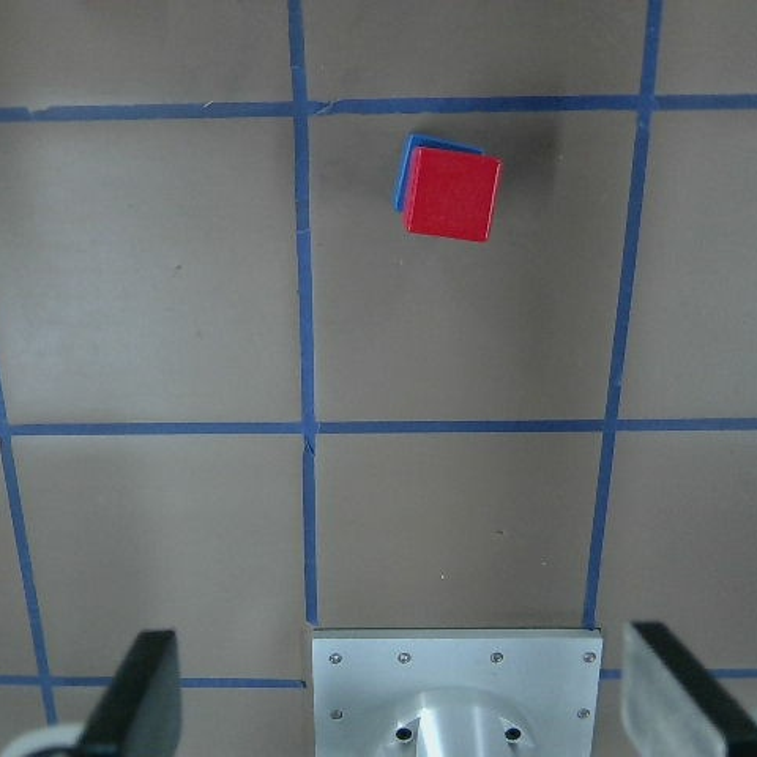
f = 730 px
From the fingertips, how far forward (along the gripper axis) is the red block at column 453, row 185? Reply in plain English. Projected onto the approach axis, the distance from the fingertips to the red block at column 453, row 185 comes to 28.6 cm.
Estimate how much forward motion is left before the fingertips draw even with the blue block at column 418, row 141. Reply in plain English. For the fingertips to be even with the blue block at column 418, row 141, the arm must advance 33.1 cm.
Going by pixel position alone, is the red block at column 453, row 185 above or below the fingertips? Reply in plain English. In the photo, the red block at column 453, row 185 is above the fingertips.
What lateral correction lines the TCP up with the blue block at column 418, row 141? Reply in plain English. Lining my fingers up with the blue block at column 418, row 141 takes a sideways move of 3.6 cm right.
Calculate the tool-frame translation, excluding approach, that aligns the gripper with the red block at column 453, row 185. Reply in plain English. The in-plane displacement from the gripper axis to the red block at column 453, row 185 amounts to 5.2 cm right and 14.0 cm up.
